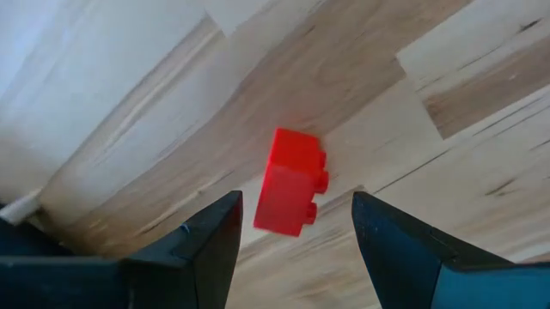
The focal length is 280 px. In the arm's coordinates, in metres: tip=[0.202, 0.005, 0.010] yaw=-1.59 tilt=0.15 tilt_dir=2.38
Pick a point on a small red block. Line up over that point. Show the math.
Small red block: at (290, 182)
Spot straight below the gripper: (302, 205)
Error right in the picture ≈ -0.005 m
Error up in the picture ≈ 0.012 m
Picture right, in the arm's axes = (cos(yaw), sin(yaw)) = (cos(-1.59), sin(-1.59)) = (-0.019, -1.000)
Picture up, in the arm's axes = (-sin(yaw), cos(yaw)) = (1.000, -0.019)
Move = error right × picture right + error up × picture up = -0.005 × (-0.019, -1.000) + 0.012 × (1.000, -0.019) = (0.012, 0.005) m
New position = tip + move = (0.202, 0.005) + (0.012, 0.005) = (0.214, 0.010) m
Length of the move = √(0.012² + 0.005²) = 0.013 m
Lined up already (within 0.02 m)? 0.013 < 0.02, so yes
